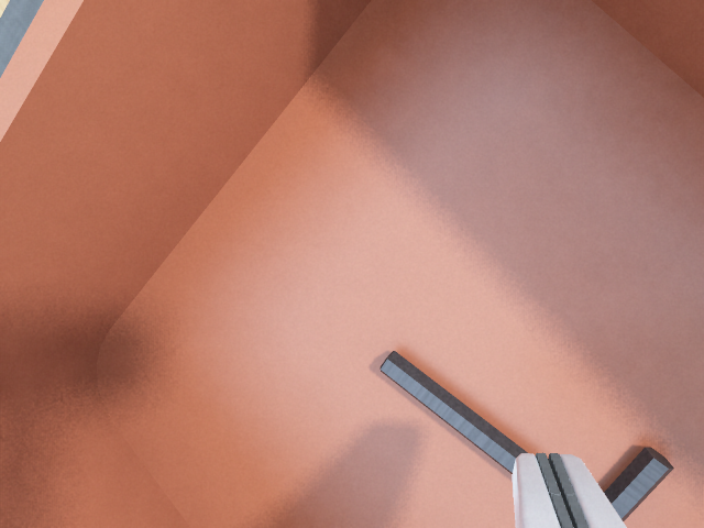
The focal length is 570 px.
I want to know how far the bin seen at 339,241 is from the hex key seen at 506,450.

0.079 m

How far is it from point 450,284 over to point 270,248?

0.062 m

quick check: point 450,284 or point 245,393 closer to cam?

point 450,284

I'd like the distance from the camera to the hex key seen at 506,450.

0.159 m

